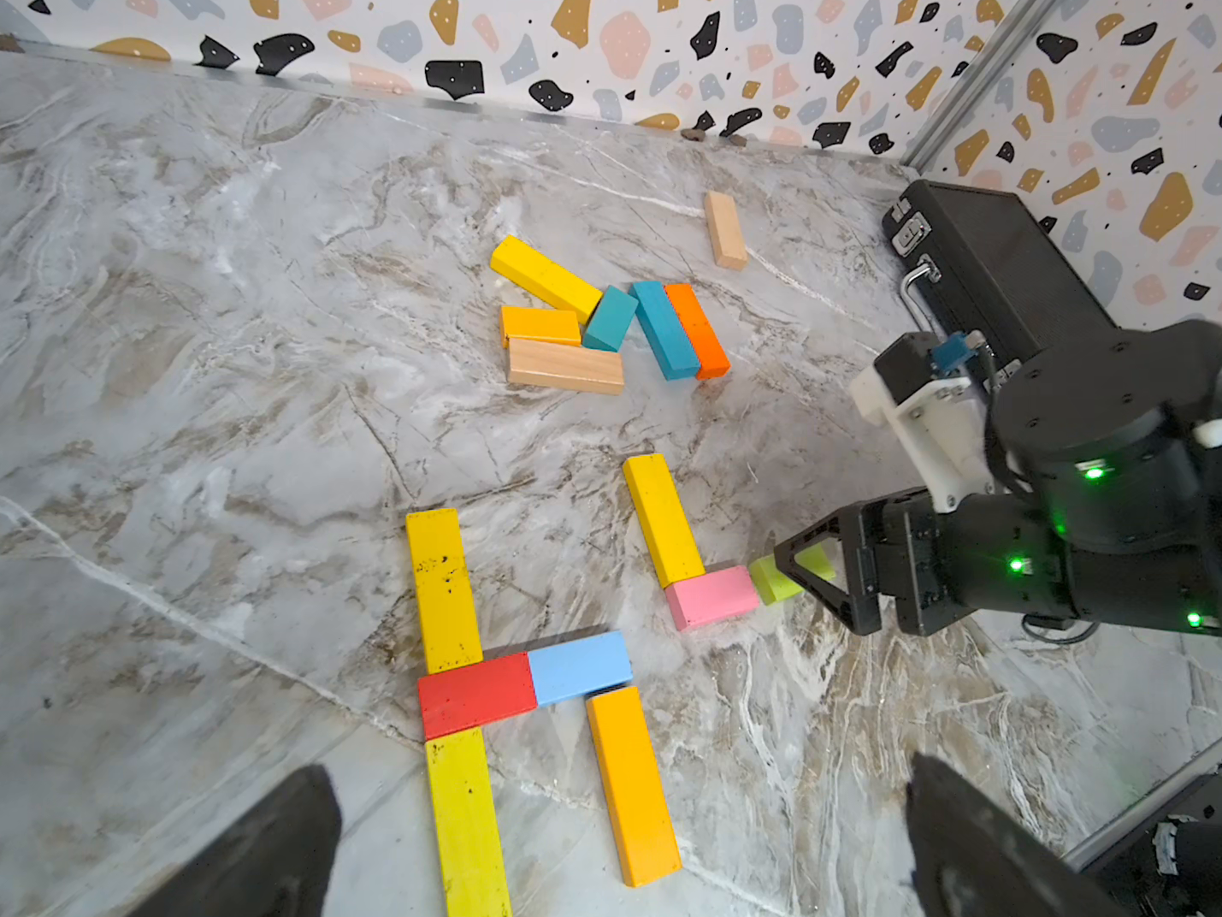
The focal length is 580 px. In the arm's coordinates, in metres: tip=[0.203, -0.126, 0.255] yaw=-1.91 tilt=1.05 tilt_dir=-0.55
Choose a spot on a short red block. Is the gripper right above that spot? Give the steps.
Short red block: at (472, 695)
Going straight down, the gripper lands at: (459, 822)
Offset right in the image ≈ -0.001 m
Offset up in the image ≈ 0.056 m
Image right, in the arm's axes = (cos(yaw), sin(yaw)) = (cos(-1.91), sin(-1.91)) = (-0.333, -0.943)
Image up, in the arm's axes = (-sin(yaw), cos(yaw)) = (0.943, -0.333)
Move = offset right × image right + offset up × image up = -0.001 × (-0.333, -0.943) + 0.056 × (0.943, -0.333) = (0.053, -0.018) m
Goal = tip + move = (0.203, -0.126) + (0.053, -0.018) = (0.256, -0.144) m
Distance to move = √(0.053² + (-0.018)²) = 0.056 m
Lined up (within 0.02 m)? 0.056 ≥ 0.02, so no
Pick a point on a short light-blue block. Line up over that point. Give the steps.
Short light-blue block: at (581, 666)
Going straight down, the gripper lands at: (459, 822)
Offset right in the image ≈ 0.059 m
Offset up in the image ≈ 0.074 m
Image right, in the arm's axes = (cos(yaw), sin(yaw)) = (cos(-1.91), sin(-1.91)) = (-0.333, -0.943)
Image up, in the arm's axes = (-sin(yaw), cos(yaw)) = (0.943, -0.333)
Move = offset right × image right + offset up × image up = 0.059 × (-0.333, -0.943) + 0.074 × (0.943, -0.333) = (0.050, -0.080) m
Goal = tip + move = (0.203, -0.126) + (0.050, -0.080) = (0.253, -0.206) m
Distance to move = √(0.050² + (-0.080)²) = 0.094 m
Already lined up (within 0.02 m)? 0.094 ≥ 0.02, so no
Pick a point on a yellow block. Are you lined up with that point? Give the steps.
Yellow block: at (649, 855)
Going straight down, the gripper lands at: (459, 822)
Offset right in the image ≈ 0.100 m
Offset up in the image ≈ -0.015 m
Image right, in the arm's axes = (cos(yaw), sin(yaw)) = (cos(-1.91), sin(-1.91)) = (-0.333, -0.943)
Image up, in the arm's axes = (-sin(yaw), cos(yaw)) = (0.943, -0.333)
Move = offset right × image right + offset up × image up = 0.100 × (-0.333, -0.943) + (-0.015) × (0.943, -0.333) = (-0.047, -0.089) m
Goal = tip + move = (0.203, -0.126) + (-0.047, -0.089) = (0.156, -0.215) m
Distance to move = √((-0.047)² + (-0.089)²) = 0.101 m
Lined up (within 0.02 m)? 0.101 ≥ 0.02, so no
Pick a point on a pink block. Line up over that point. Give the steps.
Pink block: at (706, 599)
Going straight down, the gripper lands at: (459, 822)
Offset right in the image ≈ 0.144 m
Offset up in the image ≈ 0.120 m
Image right, in the arm's axes = (cos(yaw), sin(yaw)) = (cos(-1.91), sin(-1.91)) = (-0.333, -0.943)
Image up, in the arm's axes = (-sin(yaw), cos(yaw)) = (0.943, -0.333)
Move = offset right × image right + offset up × image up = 0.144 × (-0.333, -0.943) + 0.120 × (0.943, -0.333) = (0.065, -0.176) m
Goal = tip + move = (0.203, -0.126) + (0.065, -0.176) = (0.268, -0.302) m
Distance to move = √(0.065² + (-0.176)²) = 0.188 m
Already lined up (within 0.02 m)? 0.188 ≥ 0.02, so no
